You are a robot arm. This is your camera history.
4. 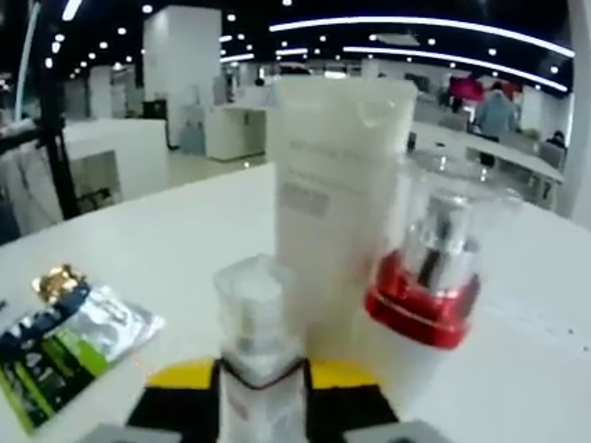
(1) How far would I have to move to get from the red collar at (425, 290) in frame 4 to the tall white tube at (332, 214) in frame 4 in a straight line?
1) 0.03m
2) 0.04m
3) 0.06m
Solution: 2
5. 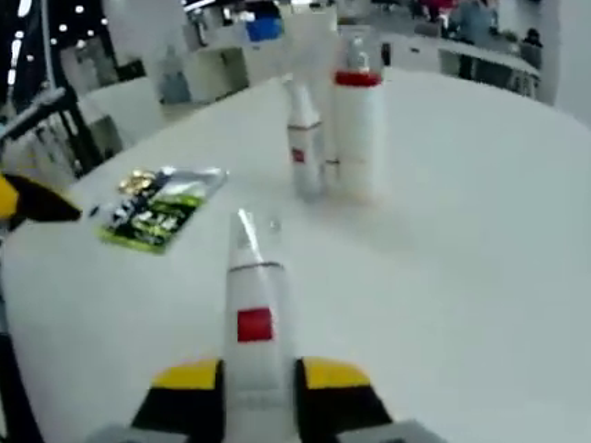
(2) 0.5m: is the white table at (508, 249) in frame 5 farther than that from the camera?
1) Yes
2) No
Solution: 2
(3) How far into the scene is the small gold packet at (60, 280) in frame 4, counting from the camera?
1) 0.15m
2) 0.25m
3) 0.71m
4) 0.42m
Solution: 2
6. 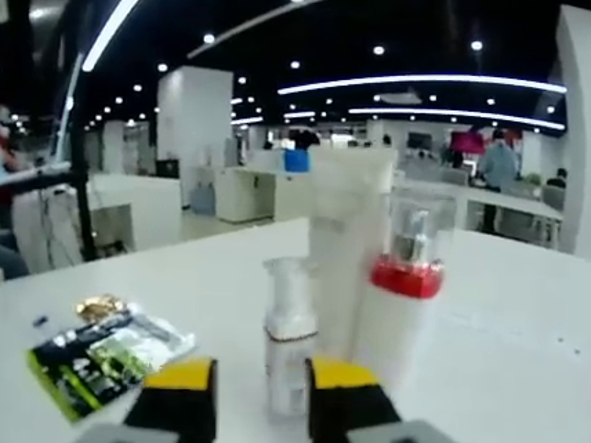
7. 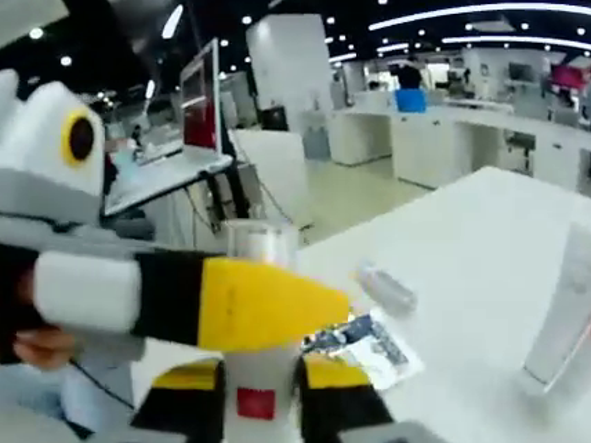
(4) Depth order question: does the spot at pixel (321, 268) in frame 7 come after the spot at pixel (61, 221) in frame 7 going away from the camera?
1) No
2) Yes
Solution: 2
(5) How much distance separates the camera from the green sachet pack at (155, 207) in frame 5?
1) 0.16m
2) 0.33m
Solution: 2
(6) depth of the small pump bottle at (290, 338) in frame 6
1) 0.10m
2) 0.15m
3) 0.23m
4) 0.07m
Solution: 2
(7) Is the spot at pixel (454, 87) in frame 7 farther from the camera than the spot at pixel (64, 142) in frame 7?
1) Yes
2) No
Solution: 1
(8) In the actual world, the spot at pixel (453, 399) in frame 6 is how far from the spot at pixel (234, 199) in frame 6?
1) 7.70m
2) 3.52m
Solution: 2
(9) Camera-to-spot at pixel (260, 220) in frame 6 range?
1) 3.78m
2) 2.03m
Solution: 1
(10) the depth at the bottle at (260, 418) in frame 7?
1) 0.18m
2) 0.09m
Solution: 2
